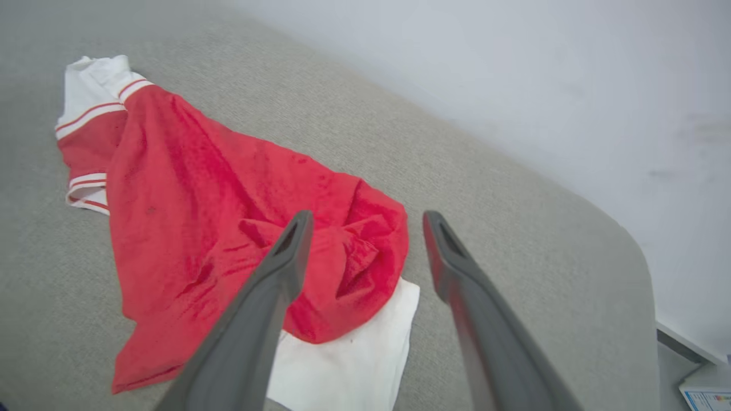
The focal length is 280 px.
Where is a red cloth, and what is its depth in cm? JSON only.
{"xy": [209, 187], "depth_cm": 26.1}
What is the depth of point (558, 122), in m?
0.481
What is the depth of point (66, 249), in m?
0.230
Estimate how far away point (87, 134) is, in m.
0.264
